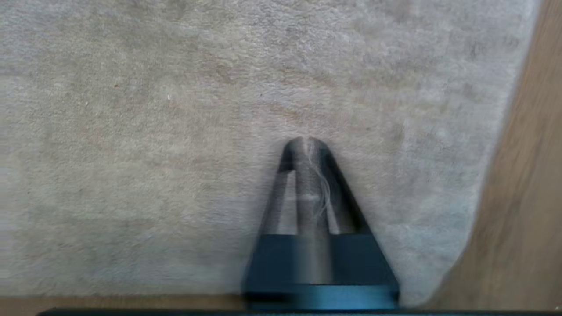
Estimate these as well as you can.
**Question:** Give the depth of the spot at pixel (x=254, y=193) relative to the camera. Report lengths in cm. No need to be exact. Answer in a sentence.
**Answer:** Seen from the camera, the spot at pixel (x=254, y=193) lies at a depth of 41cm.

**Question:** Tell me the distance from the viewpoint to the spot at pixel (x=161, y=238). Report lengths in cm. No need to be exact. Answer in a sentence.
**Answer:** The spot at pixel (x=161, y=238) has a depth from the camera of 40cm.

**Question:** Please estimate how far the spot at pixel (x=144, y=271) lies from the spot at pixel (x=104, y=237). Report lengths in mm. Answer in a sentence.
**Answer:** The vector from the spot at pixel (x=144, y=271) to the spot at pixel (x=104, y=237) has a length of 72mm.

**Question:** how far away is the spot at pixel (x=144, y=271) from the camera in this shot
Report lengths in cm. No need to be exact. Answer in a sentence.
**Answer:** Looking through the camera, the spot at pixel (x=144, y=271) is about 40cm away.

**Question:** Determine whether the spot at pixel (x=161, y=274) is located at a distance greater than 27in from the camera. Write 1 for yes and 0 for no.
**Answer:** 0

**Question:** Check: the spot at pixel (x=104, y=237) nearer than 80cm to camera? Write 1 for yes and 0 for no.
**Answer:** 1

